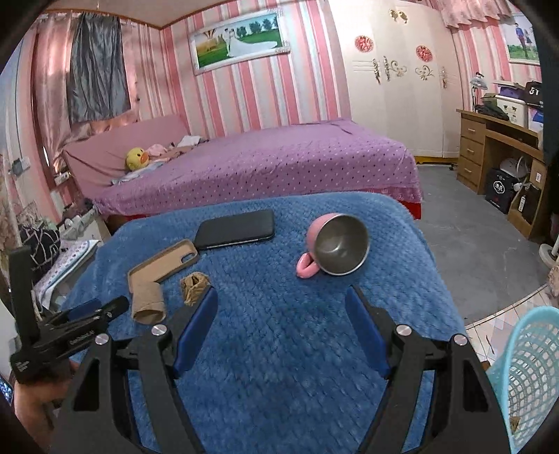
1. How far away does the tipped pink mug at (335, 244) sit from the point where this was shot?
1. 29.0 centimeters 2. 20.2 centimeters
1. 29.0 centimeters
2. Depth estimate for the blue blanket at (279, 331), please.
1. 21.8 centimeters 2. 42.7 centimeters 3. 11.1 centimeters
1. 21.8 centimeters
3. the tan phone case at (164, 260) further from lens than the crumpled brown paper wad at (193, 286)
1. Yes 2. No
1. Yes
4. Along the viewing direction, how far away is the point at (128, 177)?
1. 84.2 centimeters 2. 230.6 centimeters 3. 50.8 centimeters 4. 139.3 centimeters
4. 139.3 centimeters
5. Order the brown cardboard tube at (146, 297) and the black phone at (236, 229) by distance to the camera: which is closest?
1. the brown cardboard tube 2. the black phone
1. the brown cardboard tube
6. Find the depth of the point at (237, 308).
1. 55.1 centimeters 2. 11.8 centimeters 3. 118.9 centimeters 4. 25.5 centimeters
4. 25.5 centimeters
